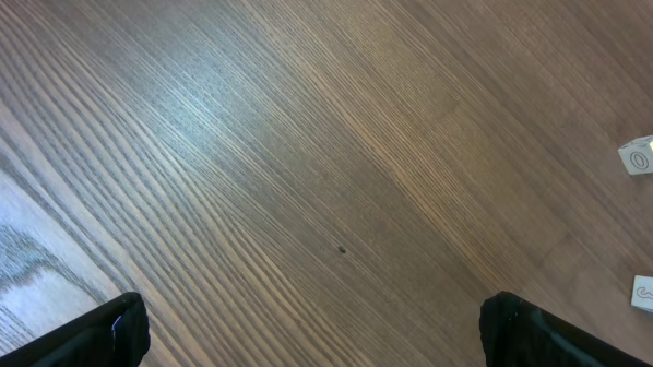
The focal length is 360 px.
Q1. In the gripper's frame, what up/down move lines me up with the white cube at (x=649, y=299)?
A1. Go 6.7 inches down.

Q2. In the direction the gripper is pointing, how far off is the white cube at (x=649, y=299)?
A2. Close to 7.1 inches.

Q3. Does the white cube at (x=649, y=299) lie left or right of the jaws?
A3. Right for the white cube at (x=649, y=299).

